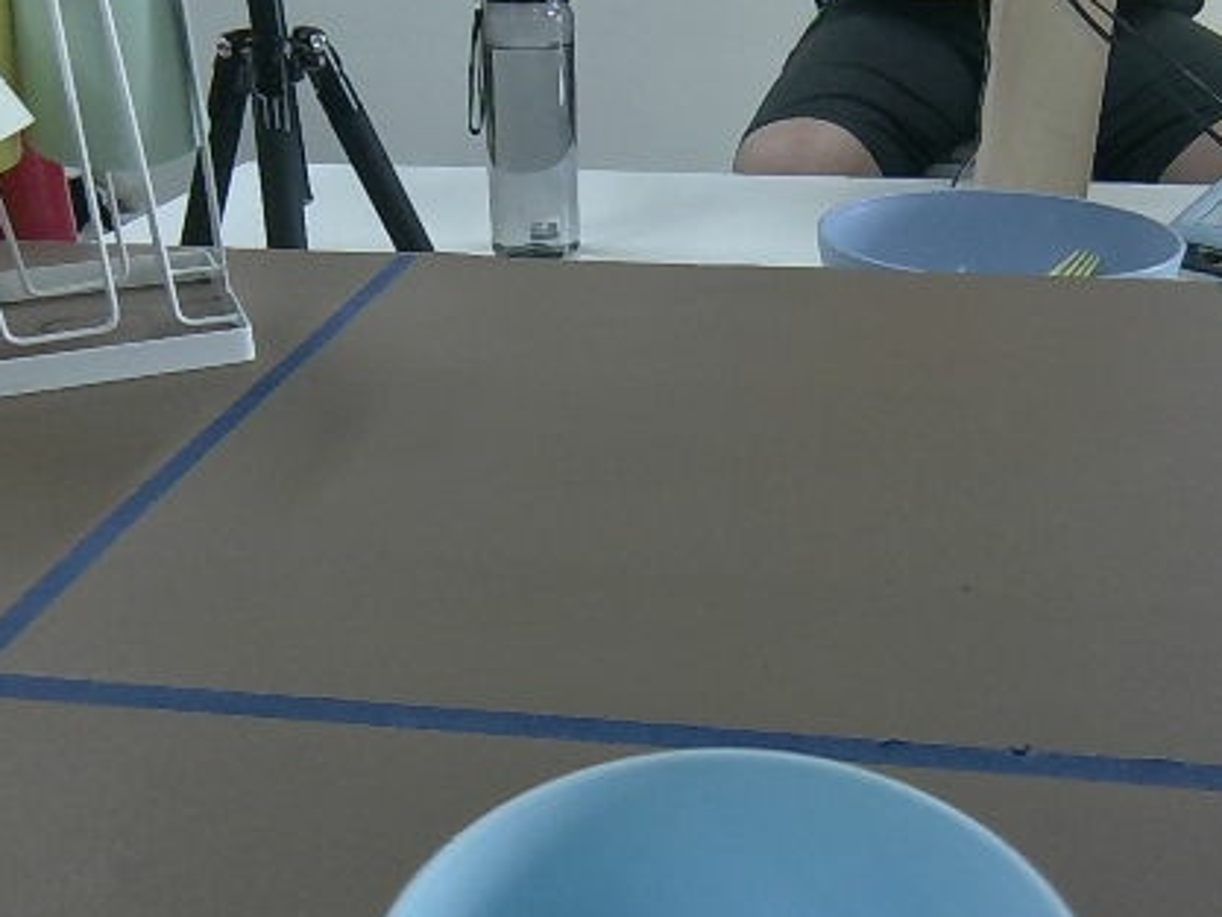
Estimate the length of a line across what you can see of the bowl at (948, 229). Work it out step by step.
Actual span: about 19.6 cm
Edges: (818, 225), (1179, 238)
Span in pixels = sqrt((1179 - 818)^2 + (238 - 225)^2) = 361 px
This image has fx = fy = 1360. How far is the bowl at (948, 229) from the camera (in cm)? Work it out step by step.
Distance from the camera = focal length * actual span / span in pixels = 1360 * 19.6 / 361 = 73.8 cm
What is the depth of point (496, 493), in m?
0.45
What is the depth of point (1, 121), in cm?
48.0
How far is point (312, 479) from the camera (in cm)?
45.5
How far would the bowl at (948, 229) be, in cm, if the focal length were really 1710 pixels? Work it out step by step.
Distance from the camera = focal length * actual span / span in pixels = 1710 * 19.6 / 361 = 92.8 cm
